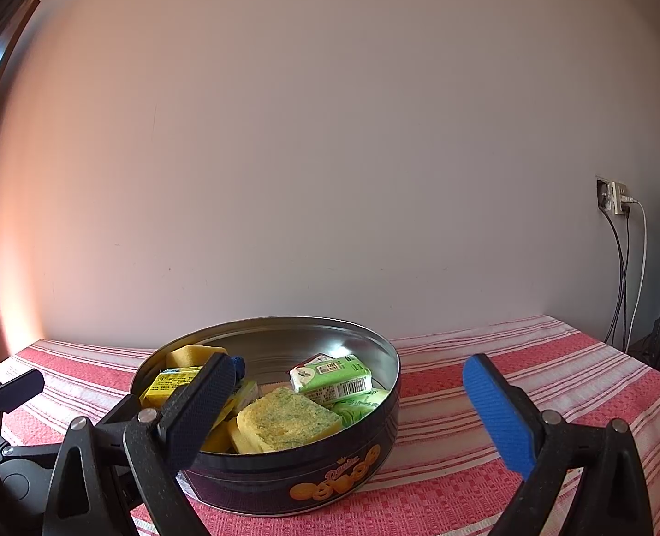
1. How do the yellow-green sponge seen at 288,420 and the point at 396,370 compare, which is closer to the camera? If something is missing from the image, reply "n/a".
yellow-green sponge seen at 288,420
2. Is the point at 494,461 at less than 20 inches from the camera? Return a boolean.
True
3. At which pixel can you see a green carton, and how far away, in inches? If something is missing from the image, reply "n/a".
334,374, 9.0 inches
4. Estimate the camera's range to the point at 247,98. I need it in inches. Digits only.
14.4
